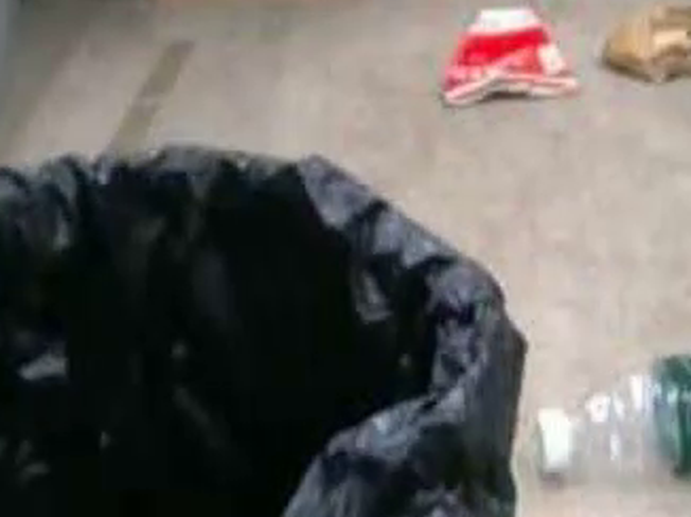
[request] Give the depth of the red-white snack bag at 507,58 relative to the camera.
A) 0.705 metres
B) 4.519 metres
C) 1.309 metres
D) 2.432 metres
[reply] C
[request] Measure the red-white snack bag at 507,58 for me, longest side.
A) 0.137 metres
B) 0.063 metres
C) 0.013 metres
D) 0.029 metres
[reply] A
